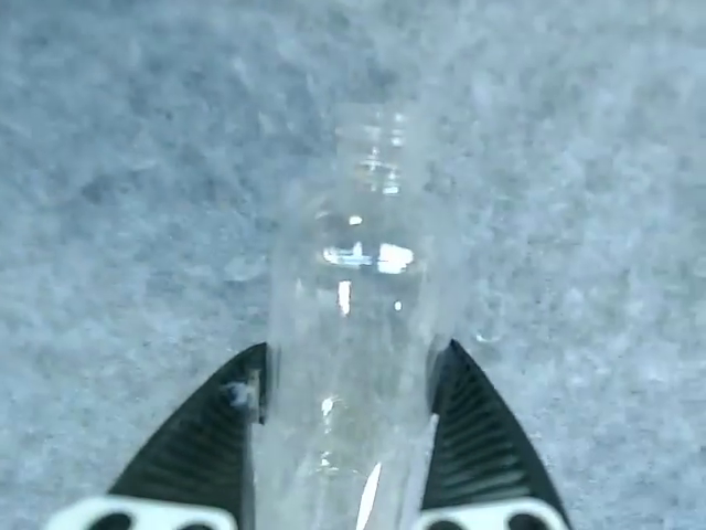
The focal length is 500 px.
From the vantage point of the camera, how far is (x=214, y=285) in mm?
129

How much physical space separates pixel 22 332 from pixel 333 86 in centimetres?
10.8

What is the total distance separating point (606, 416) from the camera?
0.140 meters

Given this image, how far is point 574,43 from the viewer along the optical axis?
0.344 feet

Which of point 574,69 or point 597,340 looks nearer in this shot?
point 574,69

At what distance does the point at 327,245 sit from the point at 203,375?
56 mm

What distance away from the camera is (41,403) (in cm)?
14.6

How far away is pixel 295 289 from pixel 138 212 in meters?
0.043

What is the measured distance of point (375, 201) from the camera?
114mm

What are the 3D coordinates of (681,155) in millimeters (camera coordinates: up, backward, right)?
(25, -112, 71)

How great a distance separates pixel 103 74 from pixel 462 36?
0.258 feet

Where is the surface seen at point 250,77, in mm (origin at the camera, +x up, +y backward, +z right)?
(41, -109, -25)

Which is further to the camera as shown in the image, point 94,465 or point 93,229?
point 94,465

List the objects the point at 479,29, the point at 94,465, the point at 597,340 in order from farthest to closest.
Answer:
the point at 94,465, the point at 597,340, the point at 479,29

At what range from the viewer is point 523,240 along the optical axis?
4.74 inches

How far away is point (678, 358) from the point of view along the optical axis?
13.1cm

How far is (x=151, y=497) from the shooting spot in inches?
3.03
